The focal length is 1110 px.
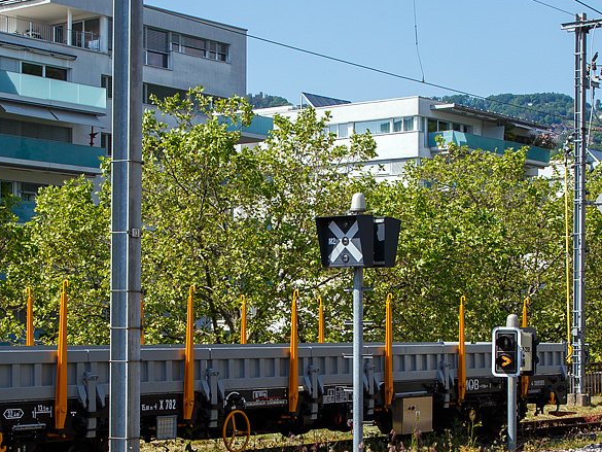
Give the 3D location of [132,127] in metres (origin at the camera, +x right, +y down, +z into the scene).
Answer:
(-1.89, -1.10, 12.61)

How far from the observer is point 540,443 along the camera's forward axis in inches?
808

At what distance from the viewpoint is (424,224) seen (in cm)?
3134

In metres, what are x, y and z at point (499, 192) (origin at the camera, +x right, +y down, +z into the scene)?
(7.07, -1.19, 39.32)

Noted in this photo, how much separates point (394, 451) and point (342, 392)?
1300 millimetres

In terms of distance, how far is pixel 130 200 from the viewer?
491 inches

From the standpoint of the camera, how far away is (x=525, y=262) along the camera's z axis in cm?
3760

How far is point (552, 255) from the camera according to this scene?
1458 inches

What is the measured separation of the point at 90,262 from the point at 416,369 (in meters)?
10.5

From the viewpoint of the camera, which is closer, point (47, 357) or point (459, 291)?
point (47, 357)

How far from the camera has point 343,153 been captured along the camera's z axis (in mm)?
28200

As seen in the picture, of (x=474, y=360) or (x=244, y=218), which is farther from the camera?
(x=244, y=218)

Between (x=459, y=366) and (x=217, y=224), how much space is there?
7.46 m

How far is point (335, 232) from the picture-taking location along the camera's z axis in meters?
16.5

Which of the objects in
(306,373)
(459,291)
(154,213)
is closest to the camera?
(306,373)

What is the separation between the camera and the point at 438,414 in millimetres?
20580

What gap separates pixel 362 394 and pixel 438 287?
12479 millimetres

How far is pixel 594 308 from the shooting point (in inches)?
1529

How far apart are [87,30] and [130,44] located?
149ft

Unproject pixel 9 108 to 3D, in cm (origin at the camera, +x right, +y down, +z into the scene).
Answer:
(-1278, -511, 4953)

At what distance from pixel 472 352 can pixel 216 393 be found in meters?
7.24

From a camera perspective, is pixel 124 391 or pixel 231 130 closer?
pixel 124 391

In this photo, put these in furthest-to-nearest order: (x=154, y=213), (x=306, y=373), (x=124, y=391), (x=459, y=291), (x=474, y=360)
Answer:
(x=459, y=291) > (x=154, y=213) > (x=474, y=360) > (x=306, y=373) > (x=124, y=391)
